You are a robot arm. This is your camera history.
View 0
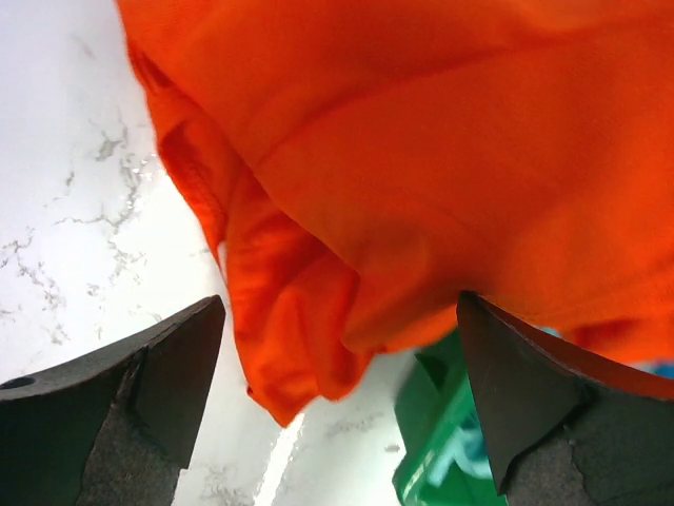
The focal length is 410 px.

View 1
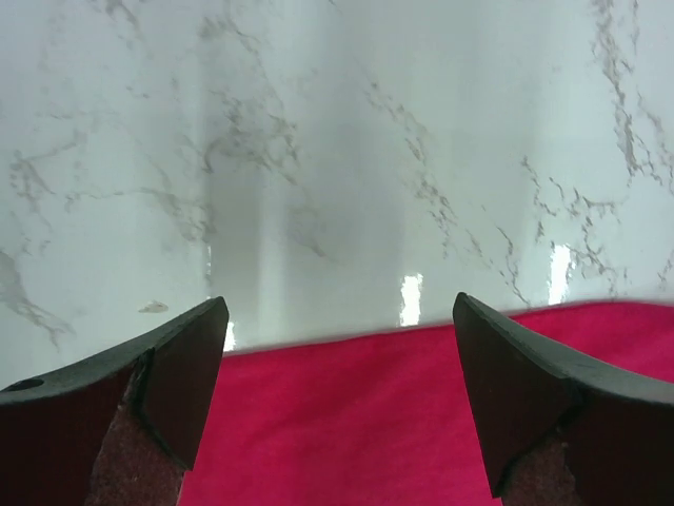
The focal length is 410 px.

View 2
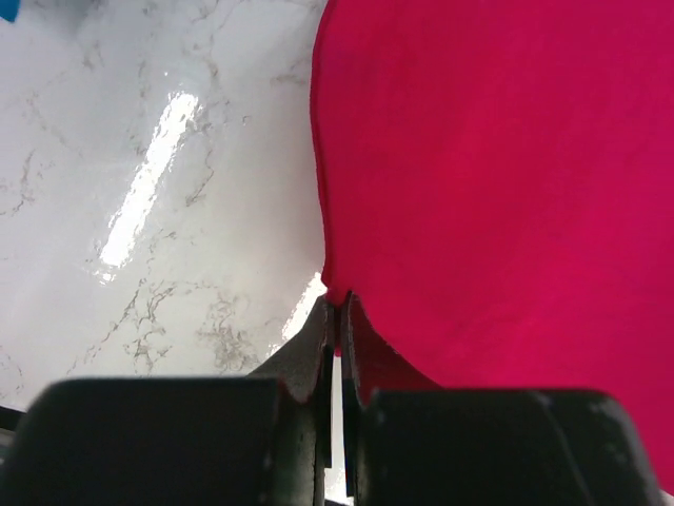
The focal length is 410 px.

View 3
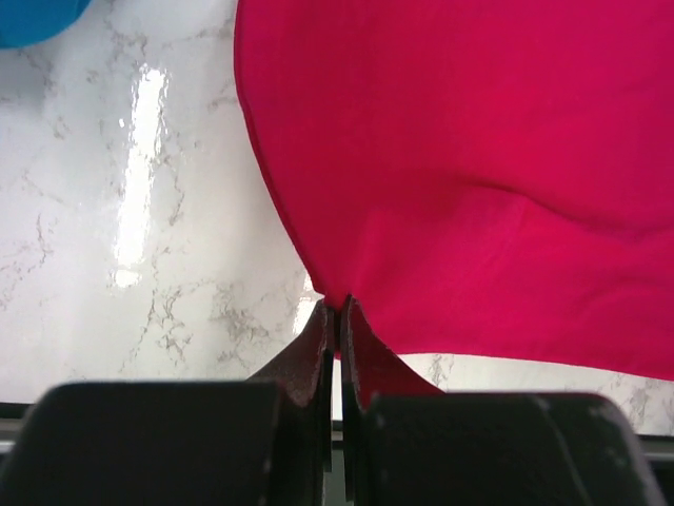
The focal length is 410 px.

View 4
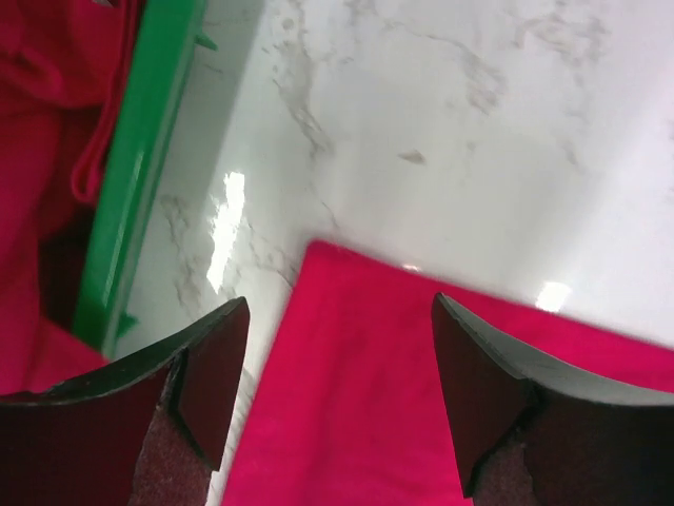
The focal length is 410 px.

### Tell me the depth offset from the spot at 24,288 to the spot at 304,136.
~69 mm.

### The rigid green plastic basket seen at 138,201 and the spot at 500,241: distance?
~161 mm.

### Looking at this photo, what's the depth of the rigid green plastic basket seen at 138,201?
~127 mm.

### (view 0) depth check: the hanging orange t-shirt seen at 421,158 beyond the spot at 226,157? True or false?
False.

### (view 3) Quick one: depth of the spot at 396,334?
~275 mm.

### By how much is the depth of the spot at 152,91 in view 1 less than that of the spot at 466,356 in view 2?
105 mm.

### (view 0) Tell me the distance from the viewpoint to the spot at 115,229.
~193 mm.

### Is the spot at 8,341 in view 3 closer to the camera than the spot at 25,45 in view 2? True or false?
False.

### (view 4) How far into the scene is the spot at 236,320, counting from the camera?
~130 mm.

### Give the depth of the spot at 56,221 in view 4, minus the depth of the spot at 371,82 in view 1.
-40 mm.

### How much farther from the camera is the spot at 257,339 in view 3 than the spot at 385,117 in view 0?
153 mm.

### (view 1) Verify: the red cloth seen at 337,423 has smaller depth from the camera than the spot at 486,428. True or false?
False.

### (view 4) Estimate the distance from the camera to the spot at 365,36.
~174 mm.

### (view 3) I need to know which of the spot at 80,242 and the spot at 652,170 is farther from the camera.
The spot at 652,170.

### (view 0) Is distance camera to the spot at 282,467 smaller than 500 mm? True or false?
True.

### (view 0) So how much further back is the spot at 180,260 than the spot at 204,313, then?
~74 mm.

